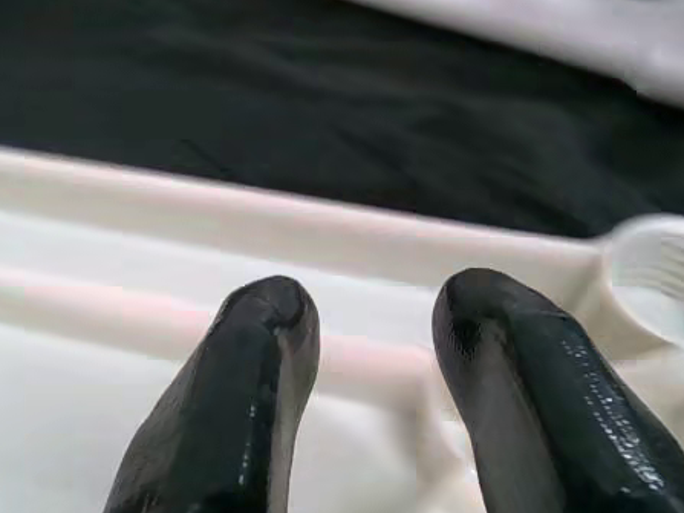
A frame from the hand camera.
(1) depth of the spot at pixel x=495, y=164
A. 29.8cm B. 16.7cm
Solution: A. 29.8cm
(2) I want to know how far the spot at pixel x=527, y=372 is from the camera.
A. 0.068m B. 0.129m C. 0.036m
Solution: A. 0.068m
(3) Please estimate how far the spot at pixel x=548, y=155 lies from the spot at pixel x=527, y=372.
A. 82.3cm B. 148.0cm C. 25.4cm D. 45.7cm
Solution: C. 25.4cm
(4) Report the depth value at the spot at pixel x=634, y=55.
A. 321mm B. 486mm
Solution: A. 321mm
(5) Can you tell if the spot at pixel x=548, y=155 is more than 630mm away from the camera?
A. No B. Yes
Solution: A. No
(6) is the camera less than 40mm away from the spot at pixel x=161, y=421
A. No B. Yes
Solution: A. No
